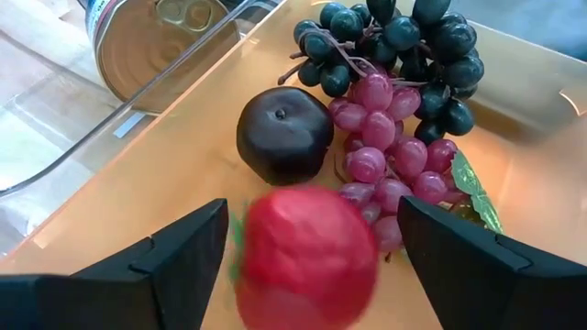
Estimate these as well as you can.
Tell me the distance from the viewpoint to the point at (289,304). Close to 11.2 cm.
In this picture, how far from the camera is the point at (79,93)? The point at (79,93) sits about 22.8 cm away.
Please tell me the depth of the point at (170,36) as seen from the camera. 17.1 cm, roughly.
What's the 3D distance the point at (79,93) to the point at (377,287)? About 25.3 cm apart.
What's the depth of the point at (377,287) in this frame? That's 16.5 cm.
